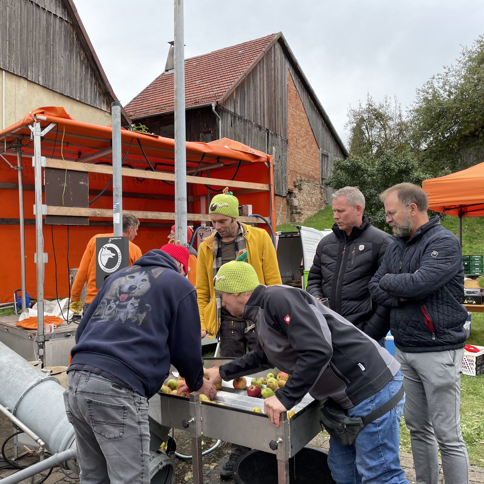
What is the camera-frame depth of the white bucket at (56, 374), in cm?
401.6
